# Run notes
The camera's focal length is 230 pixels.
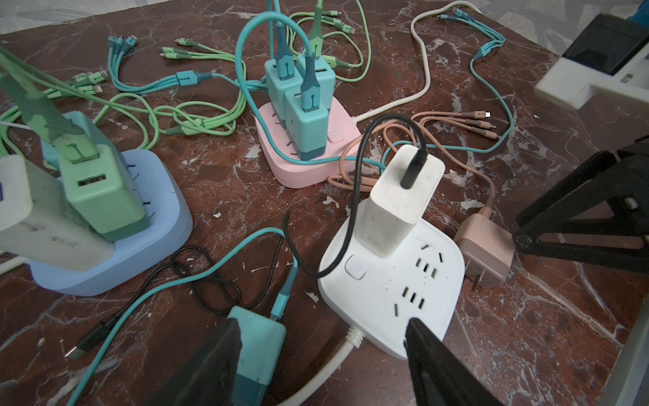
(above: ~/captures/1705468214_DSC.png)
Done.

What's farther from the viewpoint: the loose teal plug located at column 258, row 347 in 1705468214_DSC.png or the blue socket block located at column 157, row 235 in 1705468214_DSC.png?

the blue socket block

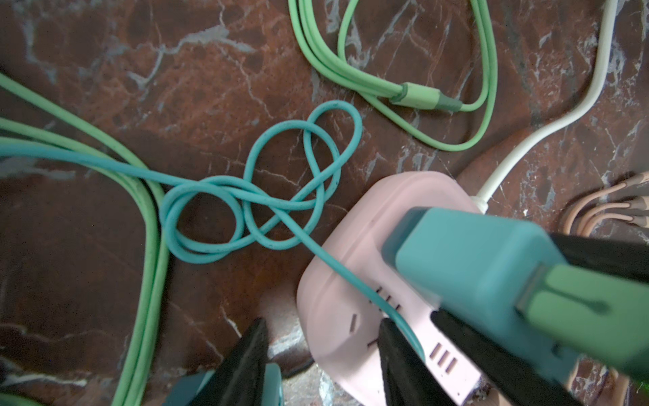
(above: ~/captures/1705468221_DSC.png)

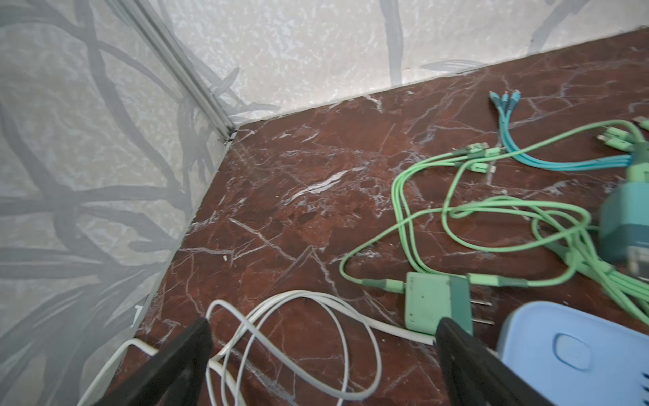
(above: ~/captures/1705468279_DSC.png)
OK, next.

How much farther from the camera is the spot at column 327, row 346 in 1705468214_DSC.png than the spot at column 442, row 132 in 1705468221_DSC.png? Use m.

0.034 m

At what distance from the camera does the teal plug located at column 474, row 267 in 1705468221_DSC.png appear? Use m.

approximately 0.057 m

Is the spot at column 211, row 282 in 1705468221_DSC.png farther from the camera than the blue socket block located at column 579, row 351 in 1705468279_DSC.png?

no

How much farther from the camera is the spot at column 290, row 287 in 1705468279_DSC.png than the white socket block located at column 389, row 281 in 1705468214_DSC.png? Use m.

0.086 m

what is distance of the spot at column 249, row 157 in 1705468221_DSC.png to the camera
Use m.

approximately 0.105 m

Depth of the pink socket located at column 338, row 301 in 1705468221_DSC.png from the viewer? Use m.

approximately 0.092 m

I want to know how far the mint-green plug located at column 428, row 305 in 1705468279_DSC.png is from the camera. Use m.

approximately 0.177 m

